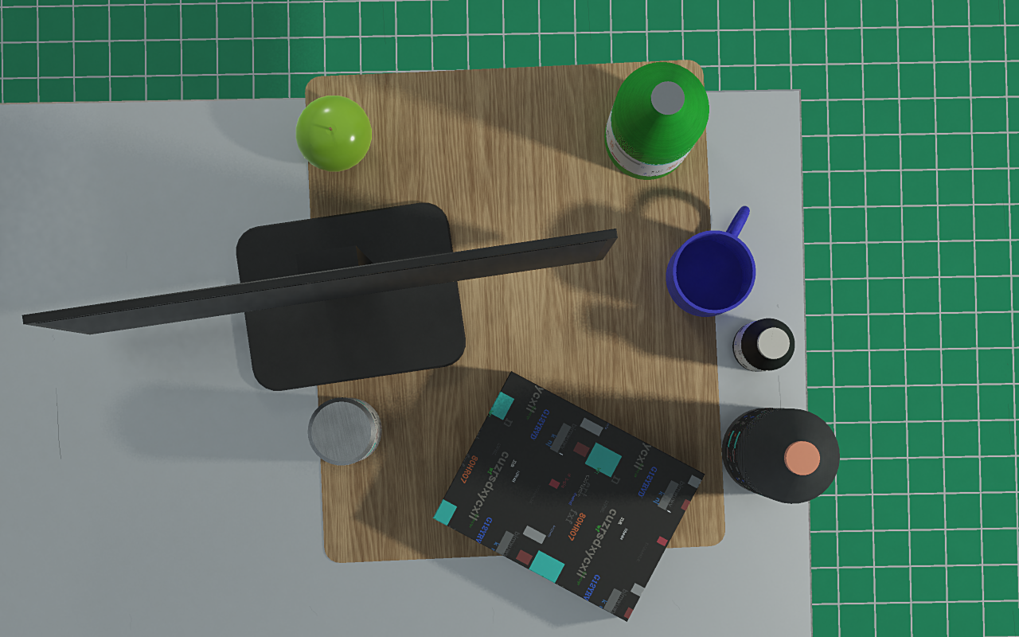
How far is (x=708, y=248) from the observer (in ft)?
7.82

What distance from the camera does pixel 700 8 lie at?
10.285 feet

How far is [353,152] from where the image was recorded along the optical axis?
2332mm

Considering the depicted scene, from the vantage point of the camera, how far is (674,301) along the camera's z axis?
93.68 inches

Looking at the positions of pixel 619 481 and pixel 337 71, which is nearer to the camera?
pixel 619 481

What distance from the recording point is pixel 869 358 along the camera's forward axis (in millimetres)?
3118

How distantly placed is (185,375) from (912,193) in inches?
46.02

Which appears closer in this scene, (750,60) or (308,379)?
(308,379)

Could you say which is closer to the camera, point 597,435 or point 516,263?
point 516,263

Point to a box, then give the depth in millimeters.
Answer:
[568,496], 2319 millimeters

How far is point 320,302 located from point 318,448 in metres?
0.18

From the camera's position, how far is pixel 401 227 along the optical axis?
7.801ft

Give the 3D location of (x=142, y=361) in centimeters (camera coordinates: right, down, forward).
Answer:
(-37.6, 4.4, 238.4)

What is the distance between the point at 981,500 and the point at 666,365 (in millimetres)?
889

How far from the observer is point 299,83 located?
3.13 m

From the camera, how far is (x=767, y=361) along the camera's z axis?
2.26 meters

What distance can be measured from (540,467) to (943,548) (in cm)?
97.5

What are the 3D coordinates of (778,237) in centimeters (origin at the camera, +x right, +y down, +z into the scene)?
(27.6, -8.3, 238.9)
